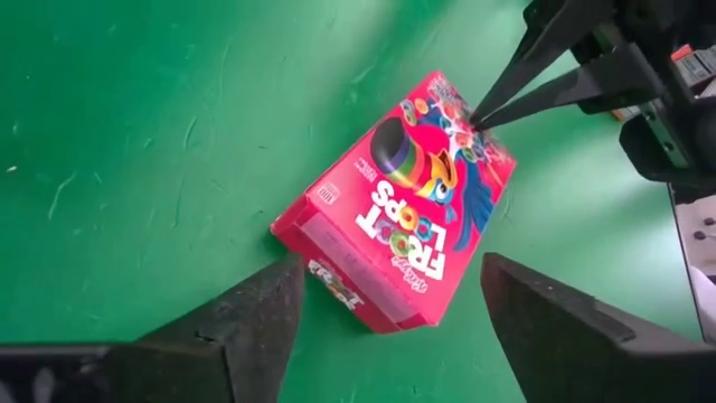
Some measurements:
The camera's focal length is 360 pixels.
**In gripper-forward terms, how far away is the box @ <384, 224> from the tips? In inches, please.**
1.1

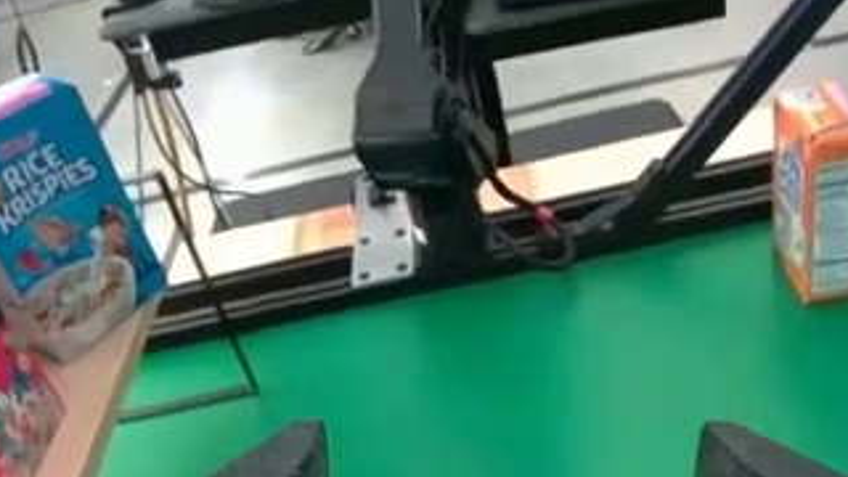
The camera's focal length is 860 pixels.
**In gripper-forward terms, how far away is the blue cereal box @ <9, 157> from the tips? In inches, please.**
11.5

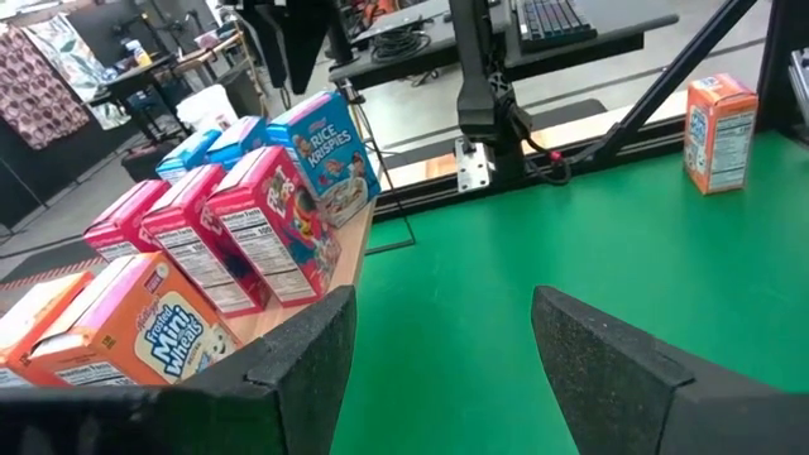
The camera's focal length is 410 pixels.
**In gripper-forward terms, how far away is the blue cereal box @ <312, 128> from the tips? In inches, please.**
12.3

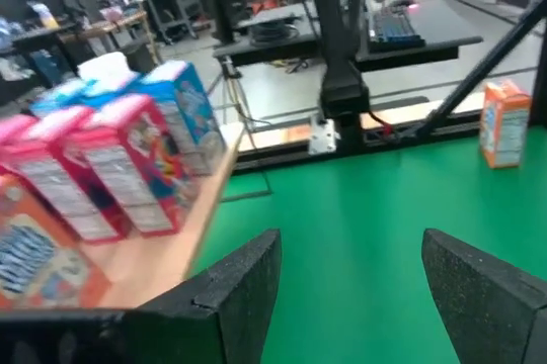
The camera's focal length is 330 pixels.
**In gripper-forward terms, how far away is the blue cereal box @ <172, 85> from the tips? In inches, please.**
10.4

